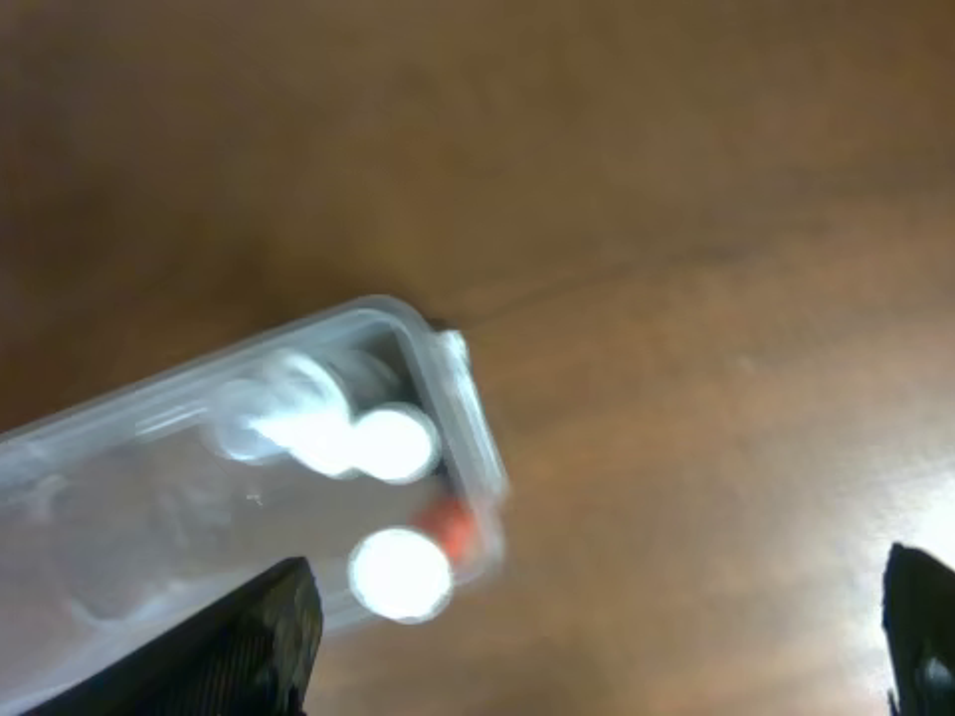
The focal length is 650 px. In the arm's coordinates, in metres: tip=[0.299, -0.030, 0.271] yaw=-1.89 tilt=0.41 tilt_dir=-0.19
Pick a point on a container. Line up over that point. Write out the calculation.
Container: pixel (124, 508)
Where the gripper would land: (605, 405)
Offset right in the picture ≈ -0.299 m
Offset up in the picture ≈ -0.068 m
Picture right, in the arm's axes = (cos(yaw), sin(yaw)) = (cos(-1.89), sin(-1.89)) = (-0.314, -0.949)
Picture up, in the arm's axes = (-sin(yaw), cos(yaw)) = (0.949, -0.314)
Move = offset right × picture right + offset up × picture up = -0.299 × (-0.314, -0.949) + (-0.068) × (0.949, -0.314) = (0.029, 0.305) m
Target = tip + move = (0.299, -0.030) + (0.029, 0.305) = (0.328, 0.275) m
Length of the move = √(0.029² + 0.305²) = 0.306 m
Lined up already (within 0.02 m)? 0.306 ≥ 0.02, so no
